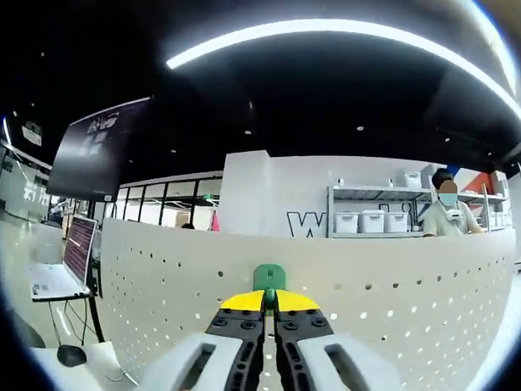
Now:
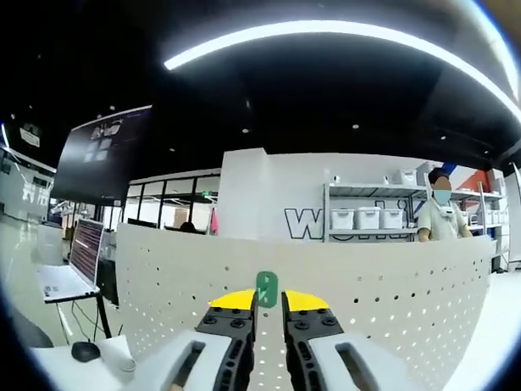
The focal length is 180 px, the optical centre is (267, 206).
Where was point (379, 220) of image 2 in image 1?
[384, 223]
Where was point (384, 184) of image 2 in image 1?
[388, 187]
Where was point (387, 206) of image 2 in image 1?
[391, 209]
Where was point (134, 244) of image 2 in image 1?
[117, 241]
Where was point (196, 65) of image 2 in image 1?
[199, 65]
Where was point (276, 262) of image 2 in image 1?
[288, 266]
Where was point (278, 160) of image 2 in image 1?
[281, 163]
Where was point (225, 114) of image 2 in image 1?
[228, 115]
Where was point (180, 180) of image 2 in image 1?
[181, 182]
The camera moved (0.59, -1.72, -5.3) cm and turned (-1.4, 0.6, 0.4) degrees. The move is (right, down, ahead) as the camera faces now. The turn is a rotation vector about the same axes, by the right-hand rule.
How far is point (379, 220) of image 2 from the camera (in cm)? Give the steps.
In image 1: (384, 223)
Lens distortion: too large to triangulate
Estimated depth ~ 190.0 cm
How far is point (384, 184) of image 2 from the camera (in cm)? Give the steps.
In image 1: (388, 187)
Lens distortion: too large to triangulate
Estimated depth ~ 195.9 cm
